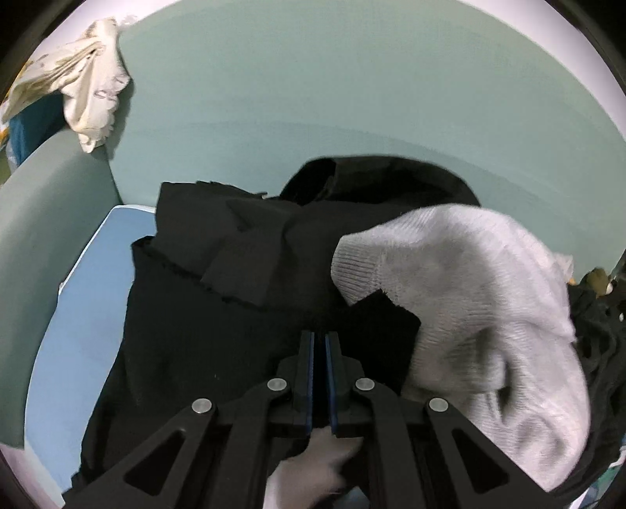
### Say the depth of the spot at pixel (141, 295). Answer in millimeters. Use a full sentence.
The range from the camera to the spot at pixel (141, 295) is 147 mm.

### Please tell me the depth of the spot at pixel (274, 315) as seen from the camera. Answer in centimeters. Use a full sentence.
Seen from the camera, the spot at pixel (274, 315) lies at a depth of 14 cm.

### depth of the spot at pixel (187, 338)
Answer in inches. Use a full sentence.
From the lens, the spot at pixel (187, 338) is about 5 in away.

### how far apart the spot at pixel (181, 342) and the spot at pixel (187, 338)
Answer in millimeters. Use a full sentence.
The segment joining the spot at pixel (181, 342) and the spot at pixel (187, 338) has a length of 6 mm.

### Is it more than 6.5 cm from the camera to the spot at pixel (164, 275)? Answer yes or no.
yes

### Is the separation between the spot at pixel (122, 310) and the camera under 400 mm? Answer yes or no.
yes

